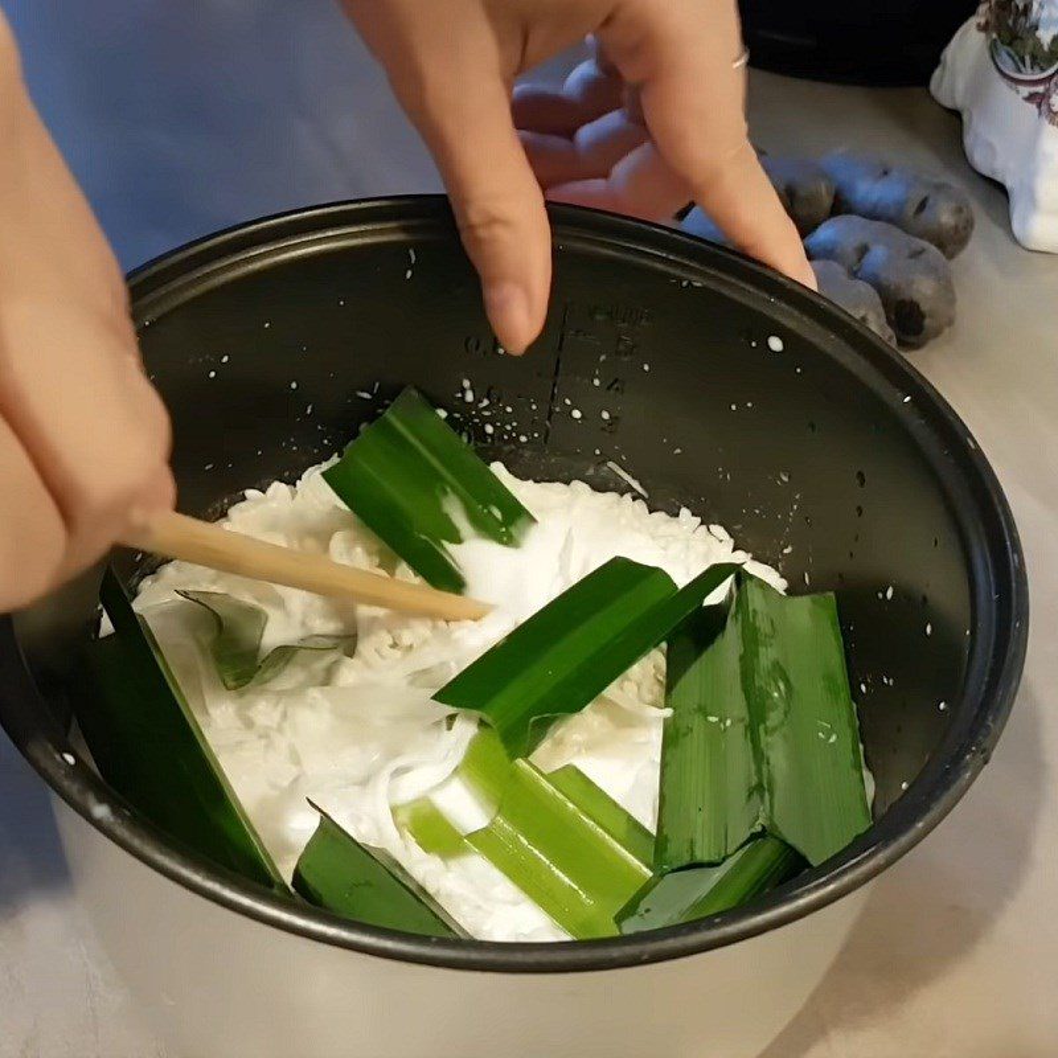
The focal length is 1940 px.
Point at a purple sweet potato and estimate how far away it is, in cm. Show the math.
Location: (902, 200)
Edges: (820, 163), (972, 230)
Span in the image = sqrt((972 - 820)^2 + (230 - 163)^2) = 166 px
Actual span ≈ 5.5 cm
Distance = focal length * actual span / span in the image = 1940 * 5.5 / 166 = 64.3 cm
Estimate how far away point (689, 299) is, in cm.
51.2
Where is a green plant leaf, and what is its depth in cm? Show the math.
Location: (162, 745)
Edges: (103, 578), (275, 890)
Span in the image = sqrt((275 - 103)^2 + (890 - 578)^2) = 356 px
Actual span ≈ 8.2 cm
Distance = focal length * actual span / span in the image = 1940 * 8.2 / 356 = 44.7 cm
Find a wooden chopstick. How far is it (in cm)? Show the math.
Location: (292, 568)
Edges: (134, 528), (483, 615)
Span in the image = sqrt((483 - 134)^2 + (615 - 528)^2) = 360 px
Actual span ≈ 8.4 cm
Distance = focal length * actual span / span in the image = 1940 * 8.4 / 360 = 45.3 cm
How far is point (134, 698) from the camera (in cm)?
45.3
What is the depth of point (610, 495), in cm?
57.2
